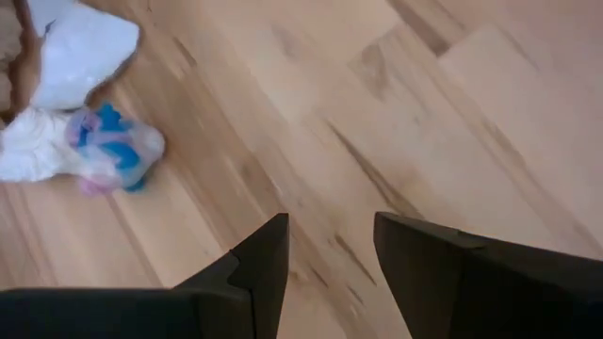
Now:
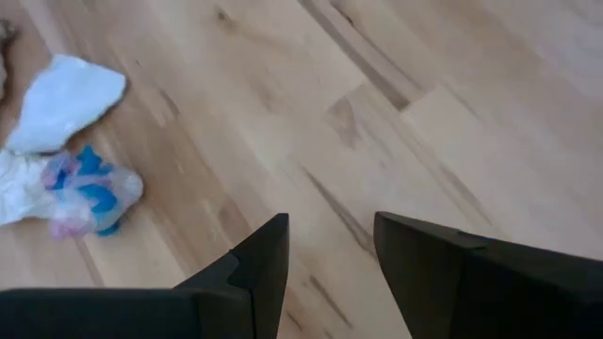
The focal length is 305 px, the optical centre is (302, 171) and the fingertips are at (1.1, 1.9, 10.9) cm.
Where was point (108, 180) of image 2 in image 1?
[129, 137]
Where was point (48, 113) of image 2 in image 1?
[67, 68]
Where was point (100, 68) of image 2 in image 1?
[111, 17]
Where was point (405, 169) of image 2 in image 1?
[440, 122]
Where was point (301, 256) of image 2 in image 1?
[325, 213]
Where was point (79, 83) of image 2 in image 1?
[92, 35]
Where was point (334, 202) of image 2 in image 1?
[361, 158]
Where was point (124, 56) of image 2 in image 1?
[135, 2]
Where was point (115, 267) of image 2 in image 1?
[145, 222]
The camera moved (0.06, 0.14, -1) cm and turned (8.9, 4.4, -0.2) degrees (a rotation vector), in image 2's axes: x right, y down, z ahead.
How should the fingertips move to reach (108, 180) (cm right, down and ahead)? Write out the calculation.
Same point in image 1: (129, 137)
Lens distortion: small
Without the rotation = (129, 137) rotated by (-8.9, -4.4, 0.2) degrees = (98, 183)
Shift in x = 98 - 108 = -10 px
Pixels from centre = 98 - 302 = -204 px
Depth = (focal length * move right - pixels from centre * move ahead) / shift = (305 * 0.06 - (-204) * (-1)) / (-10) = (18.3 - 204) / (-10) = -185.7 / (-10) = 18.6 cm
Right of the camera ~ -12.0 cm
Down from the camera ~ 0.6 cm
From the fingertips = (right, down, depth) - fingertips = (-12.0, 0.6, 18.6) - (1.1, 1.9, 10.9) = (-13.1, -1.3, 7.7) cm
Between the fingers? no
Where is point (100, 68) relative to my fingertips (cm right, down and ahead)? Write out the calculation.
Same point in image 1: (111, 17)
Lens distortion: small
Without the rotation = (111, 17) rotated by (-8.9, -4.4, 0.2) degrees = (91, 66)
Shift in x = 91 - 100 = -9 px, too small to triangulate
Depth by eye ~ 22.9 cm
Right of the camera ~ -15.4 cm
Down from the camera ~ -7.8 cm
From the fingertips = (right, down, depth) - fingertips = (-15.4, -7.8, 22.9) - (1.1, 1.9, 10.9) = (-16.5, -9.7, 12.0) cm
Between the fingers? no
